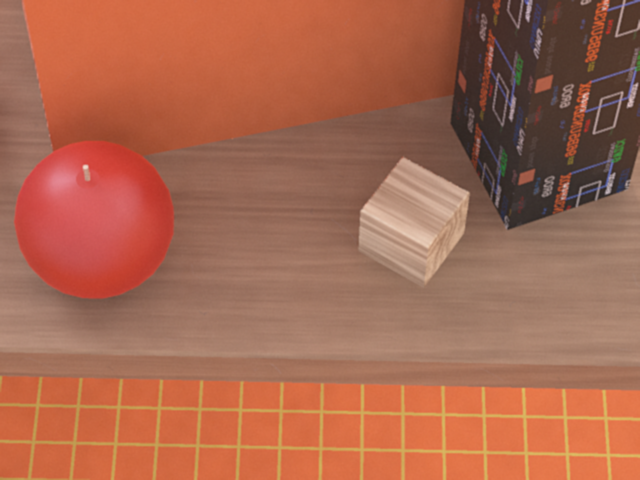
Prompt: Range to the cube near (413, 221)? I need it in cm. Answer in JSON.
Response: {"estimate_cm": 93.1}

Prompt: Range to pixel (84, 195)? I need it in cm. Answer in JSON.
Response: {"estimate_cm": 89.8}

Prompt: Range to pixel (452, 97)? I need it in cm. Answer in JSON.
Response: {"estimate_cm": 102.3}

Prompt: Range to pixel (535, 119)? I need it in cm. Answer in JSON.
Response: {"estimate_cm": 89.4}

